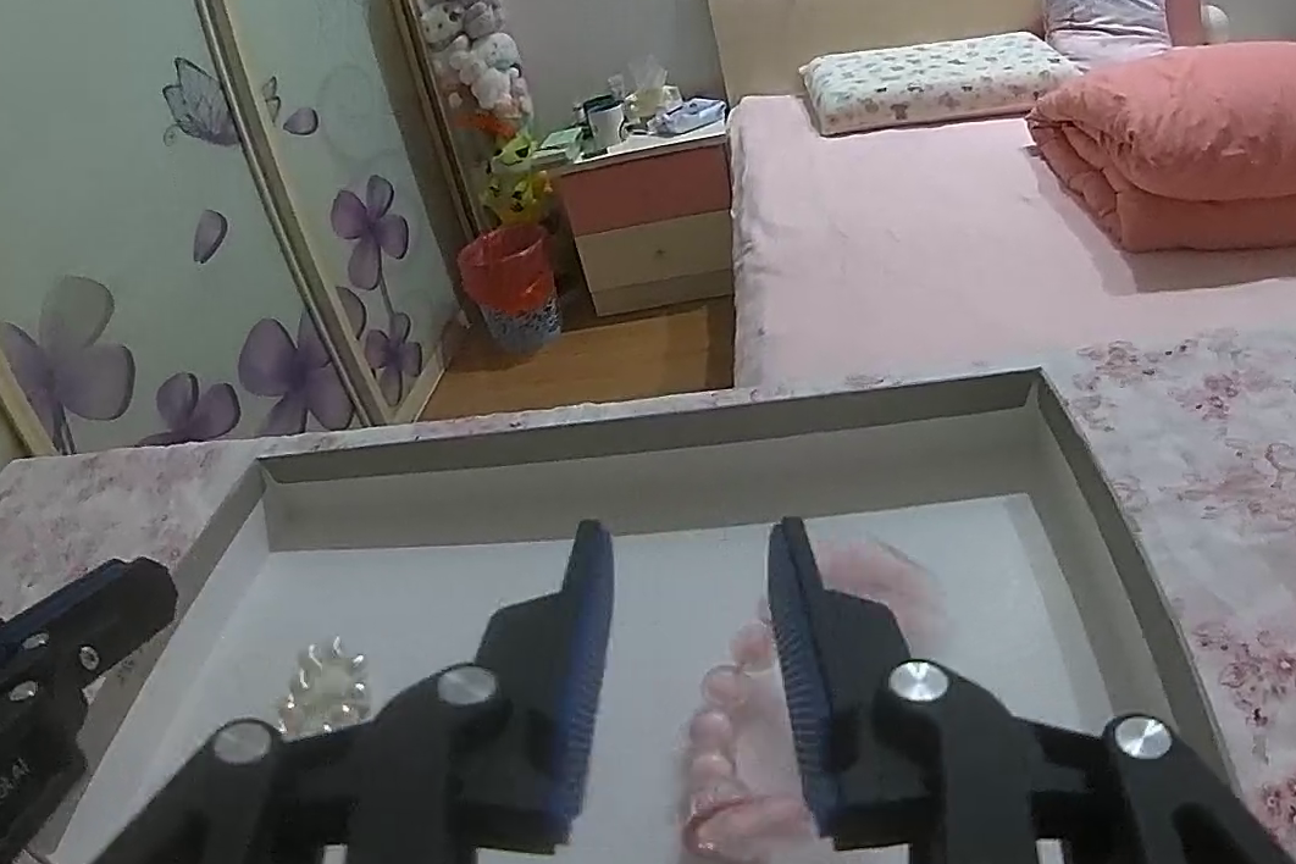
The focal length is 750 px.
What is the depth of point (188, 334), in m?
1.117
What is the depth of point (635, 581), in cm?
24.3
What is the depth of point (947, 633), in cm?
19.9
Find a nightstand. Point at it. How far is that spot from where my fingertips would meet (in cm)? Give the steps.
Where the fingertips would meet: at (696, 567), depth ~ 12.9 cm
Nightstand: at (648, 205), depth ~ 190.7 cm
Ahead = object depth - fingertip depth = 190.7 - 12.9 = 177.8 cm
Right of the fingertips ~ -10.8 cm
Down from the fingertips ~ -43.5 cm
Total distance = sqrt(ahead**2 + right**2 + down**2) = sqrt(177.8**2 + (-10.8)**2 + (-43.5)**2) = 183.4 cm
